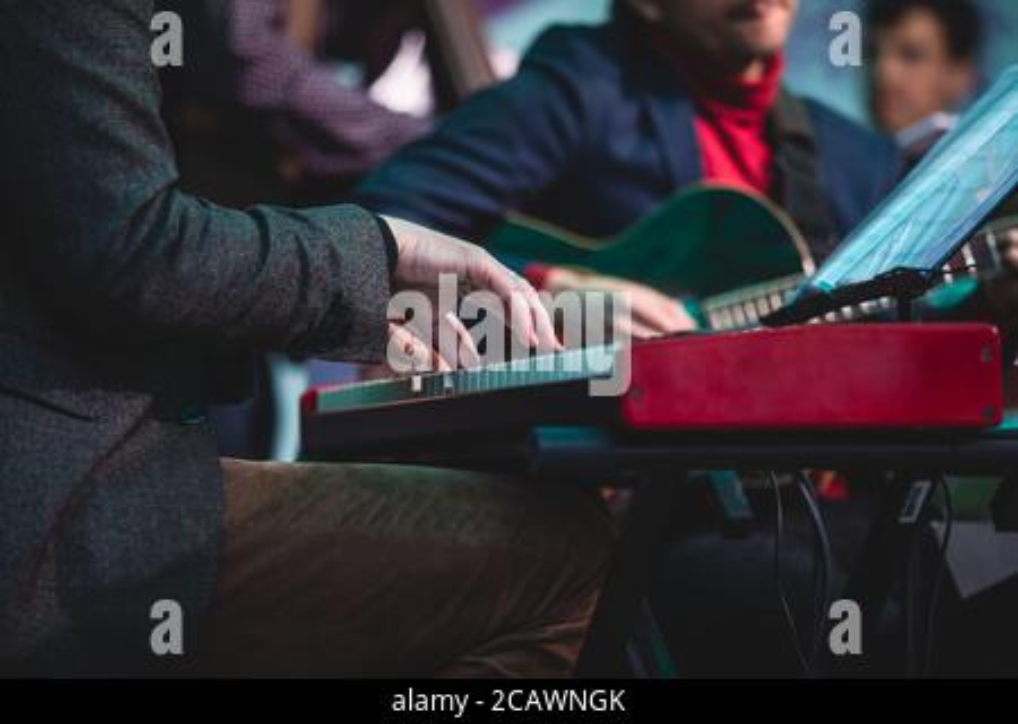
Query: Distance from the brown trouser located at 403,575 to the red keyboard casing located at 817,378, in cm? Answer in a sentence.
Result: The direct distance between the red keyboard casing located at 817,378 and the brown trouser located at 403,575 works out to 43.3 centimeters.
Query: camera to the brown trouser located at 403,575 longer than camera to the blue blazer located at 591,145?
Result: No.
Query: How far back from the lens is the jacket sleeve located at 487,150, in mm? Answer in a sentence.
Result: From the viewpoint of this photo, the jacket sleeve located at 487,150 is 3328 millimeters away.
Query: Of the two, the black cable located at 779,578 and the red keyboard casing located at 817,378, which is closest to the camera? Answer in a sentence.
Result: Of the two, the black cable located at 779,578 and the red keyboard casing located at 817,378, the one nearest the camera is the red keyboard casing.
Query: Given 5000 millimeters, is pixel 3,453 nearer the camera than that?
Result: Yes.
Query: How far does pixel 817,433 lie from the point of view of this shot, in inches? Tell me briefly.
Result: The distance from the camera to pixel 817,433 is 81.2 inches.
